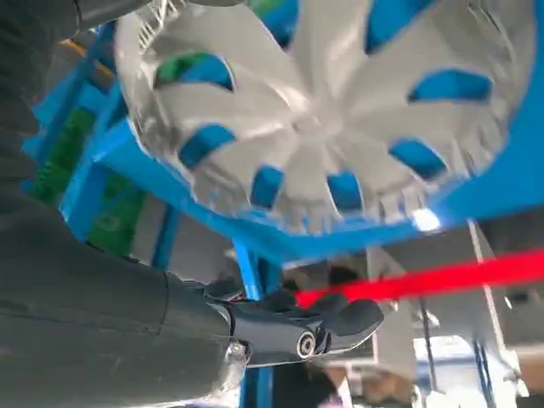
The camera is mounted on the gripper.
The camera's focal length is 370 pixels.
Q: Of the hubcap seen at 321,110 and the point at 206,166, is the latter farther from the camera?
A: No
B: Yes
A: B: Yes
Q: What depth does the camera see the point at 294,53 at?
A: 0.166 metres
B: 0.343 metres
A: B: 0.343 metres
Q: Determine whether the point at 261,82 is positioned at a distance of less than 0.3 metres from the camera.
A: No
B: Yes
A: A: No
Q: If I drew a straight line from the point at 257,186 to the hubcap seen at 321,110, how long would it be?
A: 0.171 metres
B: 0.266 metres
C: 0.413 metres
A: A: 0.171 metres
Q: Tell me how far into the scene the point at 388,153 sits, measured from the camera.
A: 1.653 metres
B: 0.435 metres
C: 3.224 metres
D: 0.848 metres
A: B: 0.435 metres
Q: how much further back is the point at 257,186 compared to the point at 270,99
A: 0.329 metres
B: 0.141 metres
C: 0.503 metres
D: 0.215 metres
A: B: 0.141 metres
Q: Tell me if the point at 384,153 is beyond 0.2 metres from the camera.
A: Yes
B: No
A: A: Yes
